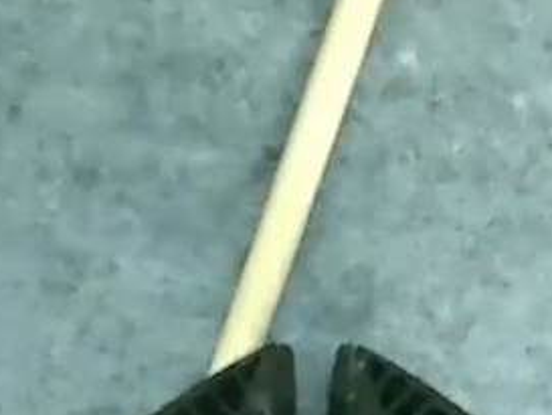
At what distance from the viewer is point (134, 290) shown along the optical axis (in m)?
0.125

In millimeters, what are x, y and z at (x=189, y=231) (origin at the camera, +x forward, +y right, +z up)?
(124, -12, -3)

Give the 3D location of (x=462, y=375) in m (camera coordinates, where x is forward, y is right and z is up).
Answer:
(0.122, 0.025, -0.023)

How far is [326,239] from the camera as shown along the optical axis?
123 millimetres

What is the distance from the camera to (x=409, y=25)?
12.2 cm

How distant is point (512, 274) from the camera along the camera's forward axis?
122 mm

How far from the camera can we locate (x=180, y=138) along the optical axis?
0.124 metres

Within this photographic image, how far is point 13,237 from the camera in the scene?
0.411 ft

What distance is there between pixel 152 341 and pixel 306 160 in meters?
0.032

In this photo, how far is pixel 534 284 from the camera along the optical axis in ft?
0.399

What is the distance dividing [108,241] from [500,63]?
58mm

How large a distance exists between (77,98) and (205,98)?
17mm

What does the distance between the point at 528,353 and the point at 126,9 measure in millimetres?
71

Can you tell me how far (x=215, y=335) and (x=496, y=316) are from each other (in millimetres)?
38

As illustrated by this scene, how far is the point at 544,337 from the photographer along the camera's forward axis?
0.399 ft

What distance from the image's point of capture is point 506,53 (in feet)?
0.400

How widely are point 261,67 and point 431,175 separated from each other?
0.027 metres

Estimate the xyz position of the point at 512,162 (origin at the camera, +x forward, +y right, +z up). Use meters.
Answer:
(0.122, 0.032, 0.006)
